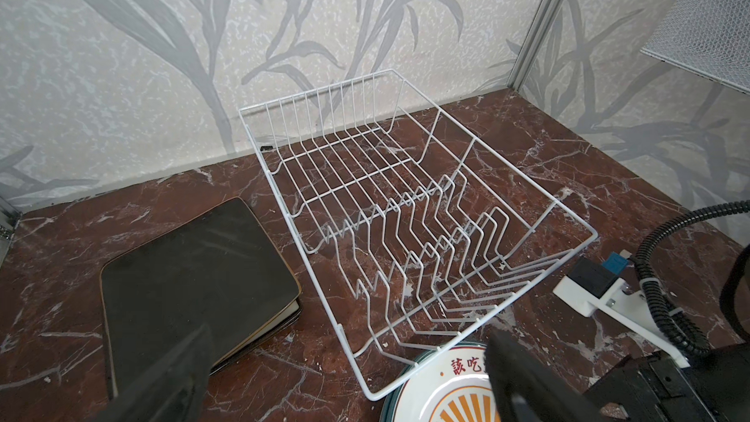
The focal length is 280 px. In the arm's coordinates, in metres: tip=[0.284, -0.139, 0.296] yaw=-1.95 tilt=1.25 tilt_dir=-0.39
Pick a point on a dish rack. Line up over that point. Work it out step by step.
Dish rack: at (428, 233)
Going straight down, the gripper lands: below the picture
Gap right in the picture ≈ 0.150 m
Gap up in the picture ≈ 0.251 m
Picture right, in the arm's axes = (cos(yaw), sin(yaw)) = (cos(-1.95), sin(-1.95)) = (-0.370, -0.929)
Picture up, in the arm's axes = (-sin(yaw), cos(yaw)) = (0.929, -0.370)
Move = gap right * picture right + gap up * picture up = 0.150 * (-0.370, -0.929) + 0.251 * (0.929, -0.370) = (0.178, -0.232) m
New position = tip + move = (0.284, -0.139) + (0.178, -0.232) = (0.462, -0.371) m
Length of the move = sqrt(0.178^2 + (-0.232)^2) = 0.292 m
Lined up to begin with (within 0.02 m)? 0.292 >= 0.02, so no
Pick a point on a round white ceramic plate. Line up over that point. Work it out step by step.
Round white ceramic plate: at (442, 404)
Going straight down, the gripper lands: below the picture
Gap right in the picture ≈ 0.116 m
Gap up in the picture ≈ 0.030 m
Picture right, in the arm's axes = (cos(yaw), sin(yaw)) = (cos(-1.95), sin(-1.95)) = (-0.370, -0.929)
Picture up, in the arm's axes = (-sin(yaw), cos(yaw)) = (0.929, -0.370)
Move = gap right * picture right + gap up * picture up = 0.116 * (-0.370, -0.929) + 0.030 * (0.929, -0.370) = (-0.015, -0.119) m
New position = tip + move = (0.284, -0.139) + (-0.015, -0.119) = (0.269, -0.258) m
Length of the move = sqrt((-0.015)^2 + (-0.119)^2) = 0.120 m
Lined up to begin with (within 0.02 m)? 0.120 >= 0.02, so no
